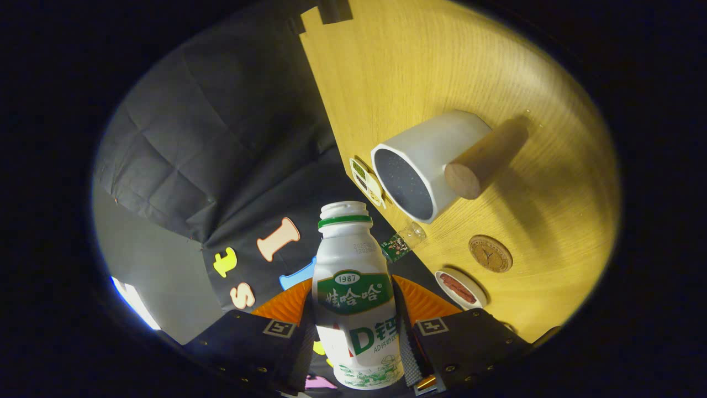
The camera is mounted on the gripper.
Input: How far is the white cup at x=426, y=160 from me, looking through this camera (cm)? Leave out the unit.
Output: 10.1
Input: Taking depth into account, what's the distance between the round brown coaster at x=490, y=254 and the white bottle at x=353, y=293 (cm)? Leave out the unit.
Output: 24.7
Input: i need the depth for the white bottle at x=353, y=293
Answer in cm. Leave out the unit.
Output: 9.1
